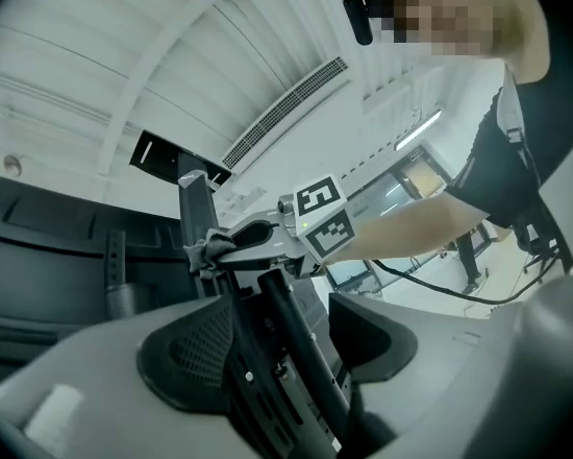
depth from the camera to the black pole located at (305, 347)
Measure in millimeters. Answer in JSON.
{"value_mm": 223}
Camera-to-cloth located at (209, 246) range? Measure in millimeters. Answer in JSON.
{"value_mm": 186}
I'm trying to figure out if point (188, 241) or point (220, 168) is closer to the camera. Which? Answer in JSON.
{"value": "point (188, 241)"}
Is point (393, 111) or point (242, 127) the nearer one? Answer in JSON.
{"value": "point (242, 127)"}
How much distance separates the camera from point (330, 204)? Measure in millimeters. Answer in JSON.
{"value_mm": 165}
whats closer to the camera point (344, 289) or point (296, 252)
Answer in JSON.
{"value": "point (296, 252)"}
